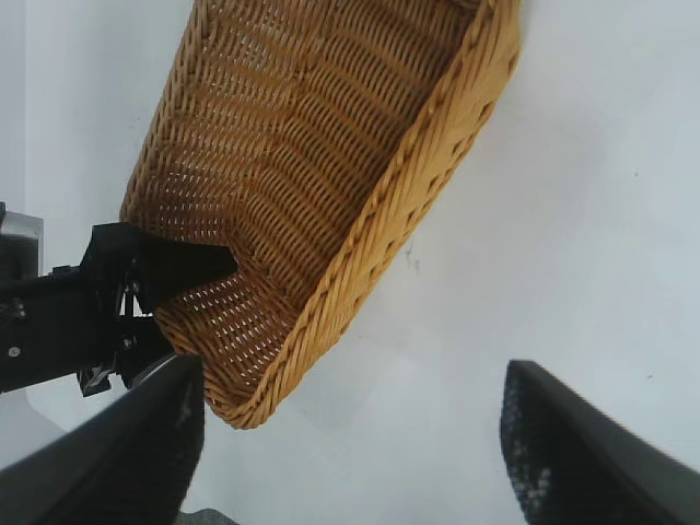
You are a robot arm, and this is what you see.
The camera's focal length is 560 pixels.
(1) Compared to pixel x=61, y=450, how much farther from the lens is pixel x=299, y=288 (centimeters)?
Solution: 30.0 cm
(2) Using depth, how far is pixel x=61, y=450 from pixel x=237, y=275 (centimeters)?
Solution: 30.9 cm
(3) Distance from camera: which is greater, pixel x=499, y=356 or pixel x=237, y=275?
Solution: pixel x=237, y=275
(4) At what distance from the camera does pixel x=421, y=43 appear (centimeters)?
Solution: 30.6 cm
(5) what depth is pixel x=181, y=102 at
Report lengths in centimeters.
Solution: 34.1 cm
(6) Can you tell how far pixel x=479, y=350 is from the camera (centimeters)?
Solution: 30.6 cm
